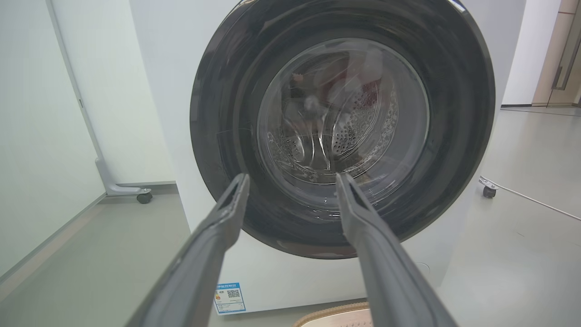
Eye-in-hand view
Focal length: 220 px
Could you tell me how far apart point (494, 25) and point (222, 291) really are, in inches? 29.7 in
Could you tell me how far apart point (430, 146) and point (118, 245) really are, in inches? 41.4 in
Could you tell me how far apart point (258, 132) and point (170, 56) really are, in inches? 6.8 in
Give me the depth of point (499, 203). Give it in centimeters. 103.8 cm
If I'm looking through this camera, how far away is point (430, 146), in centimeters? 40.3 cm
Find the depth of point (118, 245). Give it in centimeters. 81.3 cm
